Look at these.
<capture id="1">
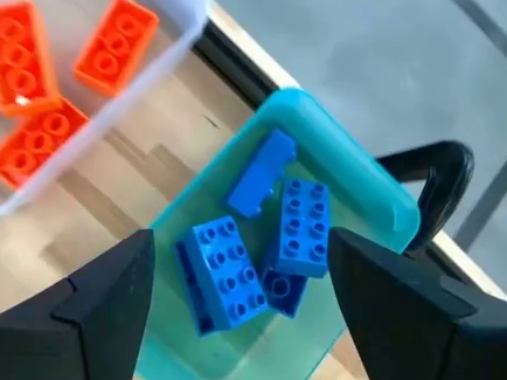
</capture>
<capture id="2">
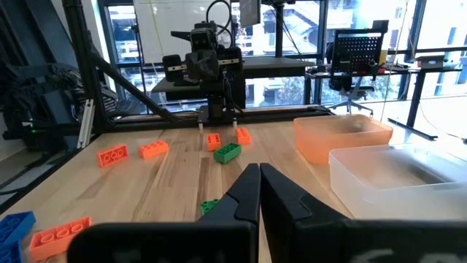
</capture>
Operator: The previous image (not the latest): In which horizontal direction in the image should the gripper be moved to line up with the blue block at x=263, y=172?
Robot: Right
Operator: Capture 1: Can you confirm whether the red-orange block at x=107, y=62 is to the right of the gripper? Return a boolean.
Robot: False
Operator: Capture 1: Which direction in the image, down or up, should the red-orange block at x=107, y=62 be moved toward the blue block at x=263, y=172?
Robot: Down
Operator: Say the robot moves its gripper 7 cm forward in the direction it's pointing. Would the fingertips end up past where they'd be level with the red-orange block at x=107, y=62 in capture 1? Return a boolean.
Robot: False
